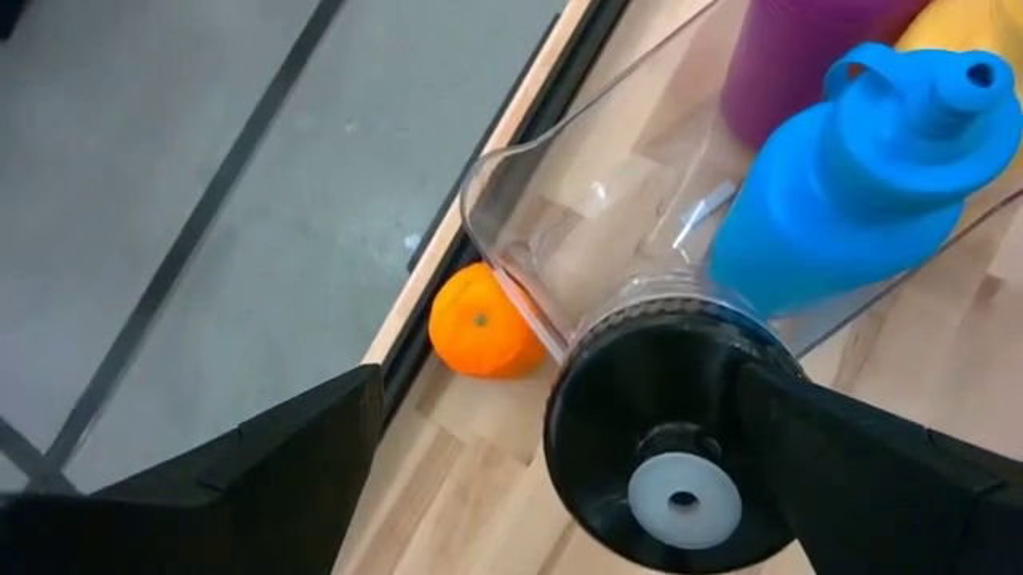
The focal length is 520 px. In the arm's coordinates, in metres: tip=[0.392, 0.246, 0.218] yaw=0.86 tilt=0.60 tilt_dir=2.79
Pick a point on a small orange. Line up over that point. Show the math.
Small orange: at (488, 345)
Where the gripper would land: (569, 384)
Offset right in the picture ≈ -0.069 m
Offset up in the picture ≈ 0.028 m
Picture right, in the arm's axes = (cos(yaw), sin(yaw)) = (cos(0.86), sin(0.86)) = (0.652, 0.758)
Picture up, in the arm's axes = (-sin(yaw), cos(yaw)) = (-0.758, 0.652)
Move = offset right × picture right + offset up × picture up = -0.069 × (0.652, 0.758) + 0.028 × (-0.758, 0.652) = (-0.066, -0.034) m
Target = tip + move = (0.392, 0.246) + (-0.066, -0.034) = (0.326, 0.212) m
Length of the move = √((-0.066)² + (-0.034)²) = 0.074 m
Lined up to begin with (within 0.02 m)? 0.074 ≥ 0.02, so no
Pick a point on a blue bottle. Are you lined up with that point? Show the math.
Blue bottle: at (868, 170)
Where the gripper would land: (569, 384)
Offset right in the picture ≈ 0.083 m
Offset up in the picture ≈ 0.060 m
Picture right, in the arm's axes = (cos(yaw), sin(yaw)) = (cos(0.86), sin(0.86)) = (0.652, 0.758)
Picture up, in the arm's axes = (-sin(yaw), cos(yaw)) = (-0.758, 0.652)
Move = offset right × picture right + offset up × picture up = 0.083 × (0.652, 0.758) + 0.060 × (-0.758, 0.652) = (0.009, 0.102) m
Target = tip + move = (0.392, 0.246) + (0.009, 0.102) = (0.401, 0.348) m
Length of the move = √(0.009² + 0.102²) = 0.102 m
Lined up (within 0.02 m)? 0.102 ≥ 0.02, so no
